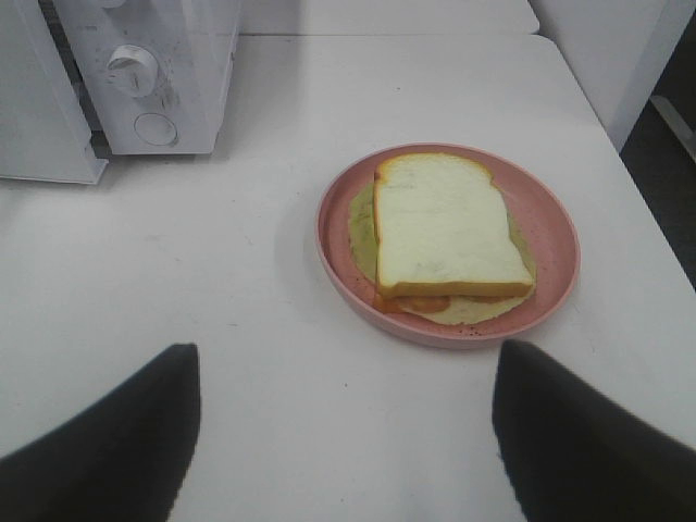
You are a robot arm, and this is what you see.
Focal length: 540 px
> Would it be a mistake to say the pink plate at x=539, y=214 is bigger than the round button at x=156, y=129?
no
> Compared with the round button at x=156, y=129, is the pink plate at x=539, y=214 the object that calls for a narrower grip from the robot hand?
no
